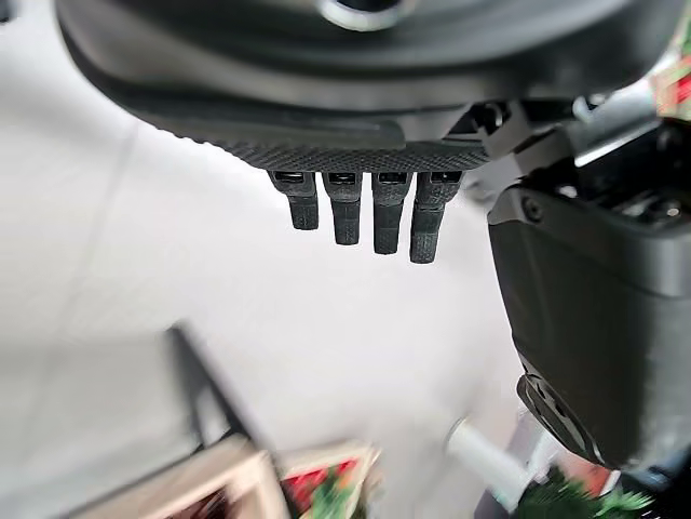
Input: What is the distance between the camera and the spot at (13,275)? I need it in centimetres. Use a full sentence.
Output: Along the camera's viewing axis, the spot at (13,275) is 46.7 centimetres out.
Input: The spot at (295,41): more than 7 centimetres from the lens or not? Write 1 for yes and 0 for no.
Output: 0
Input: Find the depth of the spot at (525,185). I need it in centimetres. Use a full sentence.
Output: The estimated depth of the spot at (525,185) from the camera is 6.7 centimetres.
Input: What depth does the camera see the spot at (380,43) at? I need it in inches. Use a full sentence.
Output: The spot at (380,43) has a depth from the camera of 1.8 inches.
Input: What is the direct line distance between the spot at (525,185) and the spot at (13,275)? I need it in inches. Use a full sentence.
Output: The spot at (13,275) lies at a distance from the spot at (525,185) of about 26.3 inches.
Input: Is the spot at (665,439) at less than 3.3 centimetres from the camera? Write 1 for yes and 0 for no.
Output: 0
